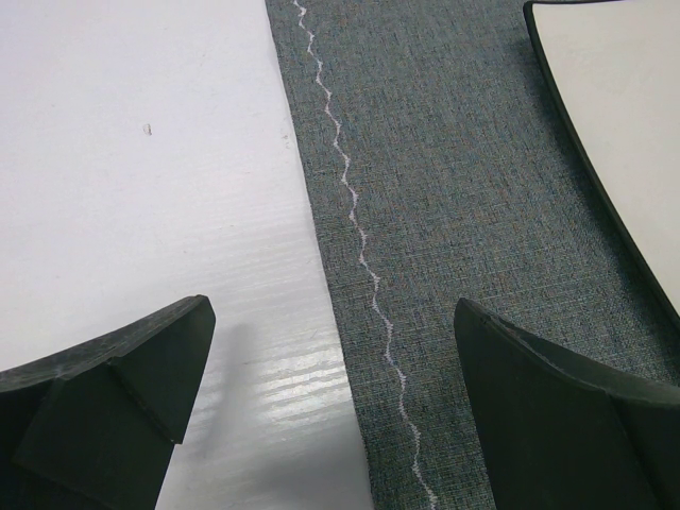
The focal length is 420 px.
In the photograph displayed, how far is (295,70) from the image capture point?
0.231m

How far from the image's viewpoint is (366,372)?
172 mm

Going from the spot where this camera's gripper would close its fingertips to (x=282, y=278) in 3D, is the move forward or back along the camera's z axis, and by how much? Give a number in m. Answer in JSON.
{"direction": "forward", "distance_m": 0.038}

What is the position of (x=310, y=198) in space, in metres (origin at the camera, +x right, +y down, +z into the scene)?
(-0.016, -0.030, 0.202)

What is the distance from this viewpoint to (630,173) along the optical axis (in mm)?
198

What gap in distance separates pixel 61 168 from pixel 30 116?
0.136 feet

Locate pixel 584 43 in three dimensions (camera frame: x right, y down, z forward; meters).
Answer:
(0.132, -0.118, 0.225)

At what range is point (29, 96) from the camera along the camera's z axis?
0.741 feet

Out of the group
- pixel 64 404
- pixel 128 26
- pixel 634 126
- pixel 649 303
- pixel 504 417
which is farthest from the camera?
pixel 128 26

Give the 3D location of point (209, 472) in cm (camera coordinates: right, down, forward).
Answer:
(-5.2, 8.3, 16.0)

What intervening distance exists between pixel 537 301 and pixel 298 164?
0.427 feet

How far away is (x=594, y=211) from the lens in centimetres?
20.0

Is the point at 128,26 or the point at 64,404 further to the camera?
the point at 128,26

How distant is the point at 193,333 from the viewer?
0.439ft

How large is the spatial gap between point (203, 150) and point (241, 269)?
2.74 inches

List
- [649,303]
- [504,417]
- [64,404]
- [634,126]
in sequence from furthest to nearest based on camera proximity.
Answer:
[634,126]
[649,303]
[504,417]
[64,404]

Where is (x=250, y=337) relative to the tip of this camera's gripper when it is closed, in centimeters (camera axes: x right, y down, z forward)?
(-3.6, 1.7, 2.9)

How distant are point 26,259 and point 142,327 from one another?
0.420 feet

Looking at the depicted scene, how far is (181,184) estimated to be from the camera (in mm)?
205

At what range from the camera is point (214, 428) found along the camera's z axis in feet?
0.542

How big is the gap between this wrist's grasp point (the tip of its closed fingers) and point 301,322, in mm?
36

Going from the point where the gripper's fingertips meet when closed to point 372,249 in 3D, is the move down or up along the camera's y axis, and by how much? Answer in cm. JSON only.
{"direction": "up", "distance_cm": 2.1}

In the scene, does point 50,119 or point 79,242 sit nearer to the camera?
point 79,242

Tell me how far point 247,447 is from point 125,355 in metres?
0.088

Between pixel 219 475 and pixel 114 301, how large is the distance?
8.8 cm

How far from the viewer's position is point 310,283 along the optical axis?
0.613 feet
